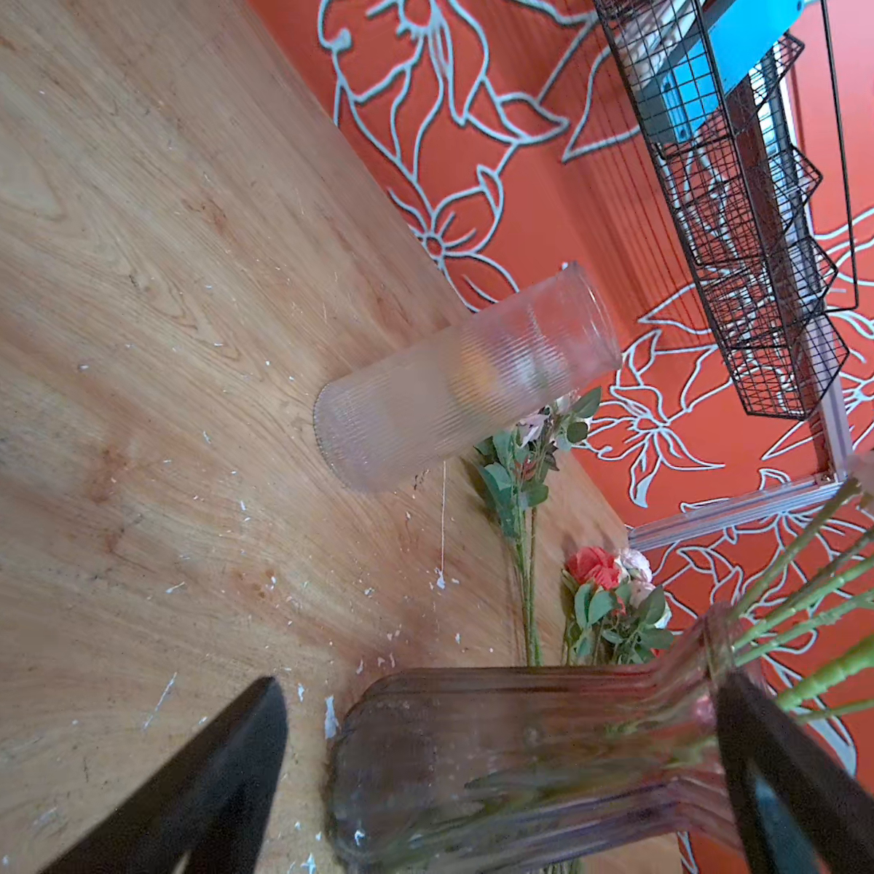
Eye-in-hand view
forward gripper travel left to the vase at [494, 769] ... 0.072 m
